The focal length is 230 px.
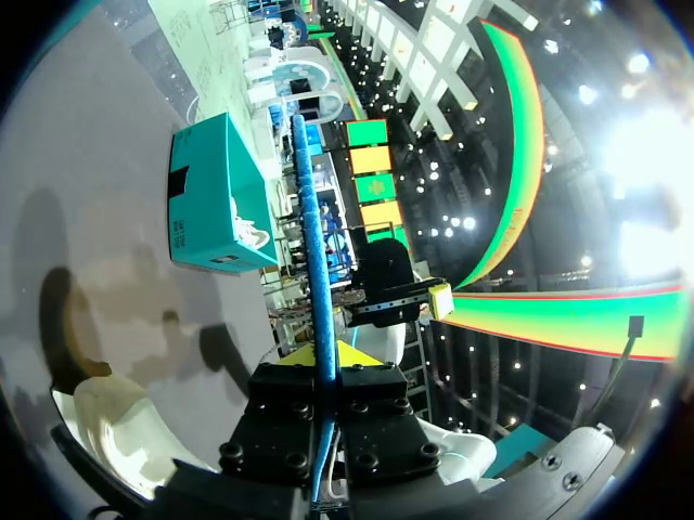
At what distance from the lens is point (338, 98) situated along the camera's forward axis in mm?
5178

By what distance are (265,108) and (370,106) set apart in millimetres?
4488

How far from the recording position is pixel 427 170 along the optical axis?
236.96 inches

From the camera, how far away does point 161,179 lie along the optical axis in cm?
31.8

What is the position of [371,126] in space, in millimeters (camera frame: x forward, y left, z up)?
(6506, -1017, 4325)

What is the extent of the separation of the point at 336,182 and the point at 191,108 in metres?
5.422

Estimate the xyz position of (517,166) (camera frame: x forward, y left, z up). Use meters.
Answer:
(2.838, -3.075, 1.615)

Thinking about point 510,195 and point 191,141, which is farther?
point 510,195

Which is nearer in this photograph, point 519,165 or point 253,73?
point 519,165

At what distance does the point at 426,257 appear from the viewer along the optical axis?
6.834 m

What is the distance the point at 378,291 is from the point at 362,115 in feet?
27.551

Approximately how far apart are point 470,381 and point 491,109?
23.290 feet

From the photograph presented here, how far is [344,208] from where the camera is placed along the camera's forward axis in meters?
6.890

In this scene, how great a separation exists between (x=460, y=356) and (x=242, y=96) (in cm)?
910.8

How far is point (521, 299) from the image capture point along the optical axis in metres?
3.497

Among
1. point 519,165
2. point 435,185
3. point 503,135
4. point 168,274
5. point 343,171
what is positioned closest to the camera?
point 168,274

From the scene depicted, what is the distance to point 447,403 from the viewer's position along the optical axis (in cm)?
617.6

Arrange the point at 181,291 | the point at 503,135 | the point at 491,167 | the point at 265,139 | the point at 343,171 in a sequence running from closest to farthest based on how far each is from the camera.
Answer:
1. the point at 181,291
2. the point at 503,135
3. the point at 491,167
4. the point at 265,139
5. the point at 343,171

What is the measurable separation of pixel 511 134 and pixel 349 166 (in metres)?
4.981

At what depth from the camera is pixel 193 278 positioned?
407 mm

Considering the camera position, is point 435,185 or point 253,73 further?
point 435,185

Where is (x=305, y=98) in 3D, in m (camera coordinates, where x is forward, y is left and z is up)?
(4.822, 0.898, 4.177)

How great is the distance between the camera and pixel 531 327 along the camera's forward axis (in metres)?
3.177
